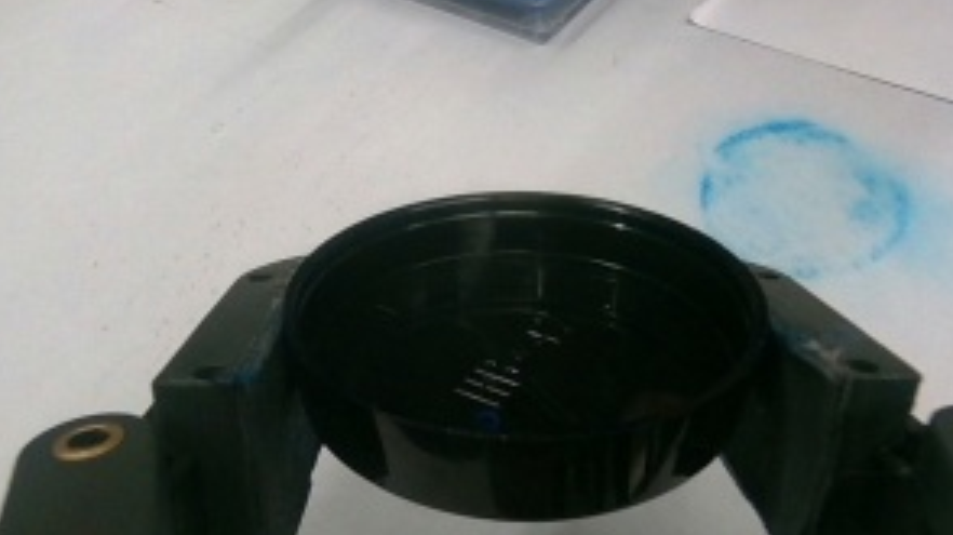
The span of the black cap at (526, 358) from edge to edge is 2.2 inches.
